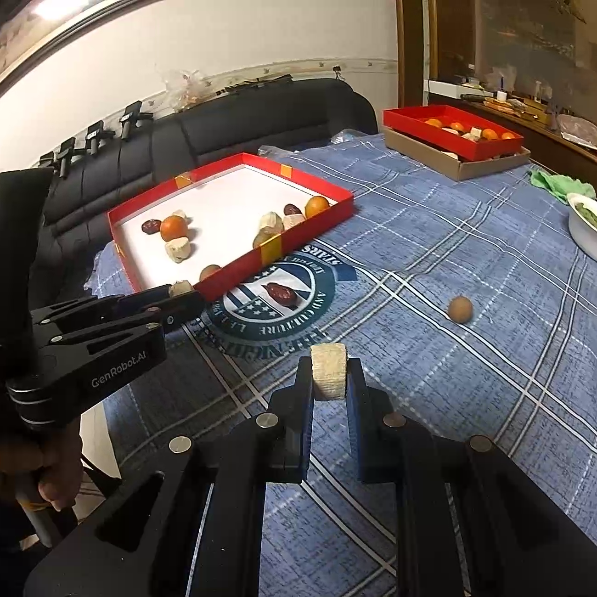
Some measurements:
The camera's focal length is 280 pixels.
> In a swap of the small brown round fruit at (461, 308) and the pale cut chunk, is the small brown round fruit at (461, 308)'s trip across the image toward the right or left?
Left
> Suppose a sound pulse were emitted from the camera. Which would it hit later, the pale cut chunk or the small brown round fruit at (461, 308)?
The small brown round fruit
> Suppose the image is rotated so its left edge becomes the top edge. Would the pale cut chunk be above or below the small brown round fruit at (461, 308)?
Above
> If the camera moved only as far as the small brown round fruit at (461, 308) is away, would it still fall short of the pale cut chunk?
No
